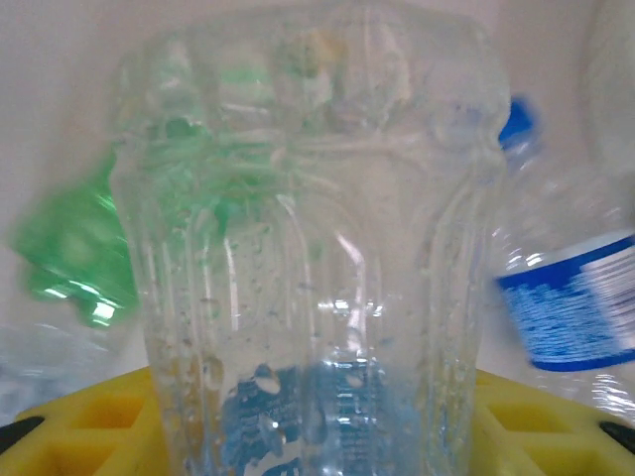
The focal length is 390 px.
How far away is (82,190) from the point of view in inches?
6.08

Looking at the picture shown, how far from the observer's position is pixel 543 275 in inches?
5.85

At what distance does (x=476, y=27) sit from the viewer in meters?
0.208

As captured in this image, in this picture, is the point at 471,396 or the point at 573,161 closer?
the point at 471,396

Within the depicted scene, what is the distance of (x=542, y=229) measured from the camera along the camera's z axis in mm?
198

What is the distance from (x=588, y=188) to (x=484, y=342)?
96 mm

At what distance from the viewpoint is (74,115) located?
213 millimetres

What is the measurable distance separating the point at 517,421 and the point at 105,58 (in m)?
0.250

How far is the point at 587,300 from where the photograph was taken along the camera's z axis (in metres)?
0.142

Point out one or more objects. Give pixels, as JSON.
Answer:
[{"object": "clear bottle", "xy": [317, 259]}]

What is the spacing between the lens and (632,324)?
0.456 feet

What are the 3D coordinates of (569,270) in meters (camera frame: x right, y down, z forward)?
(0.094, 0.012, 0.144)

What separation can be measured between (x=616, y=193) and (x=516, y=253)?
57mm

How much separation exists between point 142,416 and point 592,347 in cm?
15.1

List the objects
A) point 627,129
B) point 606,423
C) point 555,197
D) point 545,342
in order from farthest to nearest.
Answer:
point 555,197
point 627,129
point 545,342
point 606,423

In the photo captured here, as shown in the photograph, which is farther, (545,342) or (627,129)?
(627,129)

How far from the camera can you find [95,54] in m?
0.216

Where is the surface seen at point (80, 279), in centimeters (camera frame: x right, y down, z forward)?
(-9.9, 1.7, 16.3)
